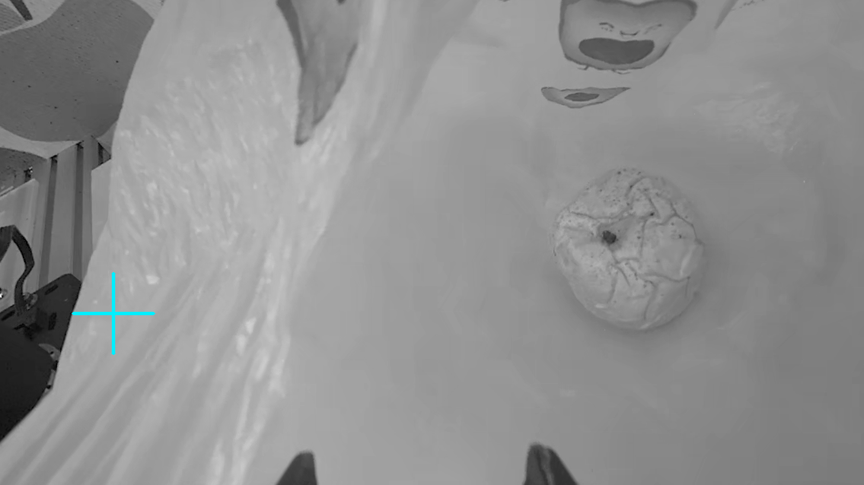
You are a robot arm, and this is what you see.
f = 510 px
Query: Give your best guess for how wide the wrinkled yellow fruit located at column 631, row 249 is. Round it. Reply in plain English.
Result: The width across the wrinkled yellow fruit located at column 631, row 249 works out to 7 centimeters.
